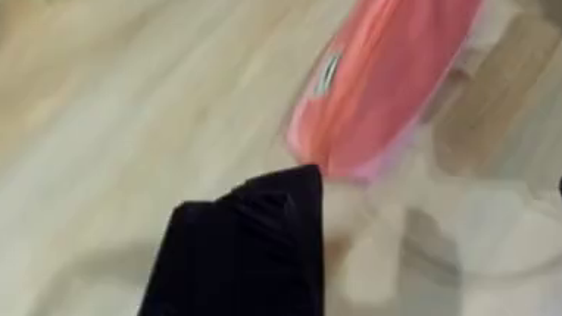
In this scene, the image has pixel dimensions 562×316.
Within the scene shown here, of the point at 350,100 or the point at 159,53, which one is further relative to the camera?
the point at 159,53

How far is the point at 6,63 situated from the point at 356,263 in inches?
11.24

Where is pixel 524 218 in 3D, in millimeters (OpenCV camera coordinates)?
(184, 46, 395)

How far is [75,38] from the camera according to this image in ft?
1.321

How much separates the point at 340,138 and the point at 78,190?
0.183 metres

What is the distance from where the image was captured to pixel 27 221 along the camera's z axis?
1.207 ft

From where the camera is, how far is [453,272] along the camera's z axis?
381mm

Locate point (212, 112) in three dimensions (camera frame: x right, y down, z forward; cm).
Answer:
(-4.9, -3.4, 39.6)

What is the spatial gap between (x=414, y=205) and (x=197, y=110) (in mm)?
173

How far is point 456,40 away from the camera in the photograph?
0.385 m

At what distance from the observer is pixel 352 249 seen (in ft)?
1.245

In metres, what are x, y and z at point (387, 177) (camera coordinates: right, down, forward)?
(0.080, 0.014, 0.394)

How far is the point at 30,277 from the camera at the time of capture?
36.0 centimetres

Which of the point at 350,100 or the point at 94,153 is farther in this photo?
the point at 94,153

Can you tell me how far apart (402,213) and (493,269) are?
0.078 meters

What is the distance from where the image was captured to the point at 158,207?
0.376 m

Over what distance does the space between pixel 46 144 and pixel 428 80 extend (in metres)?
0.269

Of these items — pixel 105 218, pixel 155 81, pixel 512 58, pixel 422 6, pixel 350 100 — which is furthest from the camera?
pixel 512 58

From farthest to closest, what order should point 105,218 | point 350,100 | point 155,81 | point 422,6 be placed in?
point 155,81 > point 105,218 > point 422,6 > point 350,100

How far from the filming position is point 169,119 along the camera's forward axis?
15.44 inches

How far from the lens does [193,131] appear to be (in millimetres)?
391

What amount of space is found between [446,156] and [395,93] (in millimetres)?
87
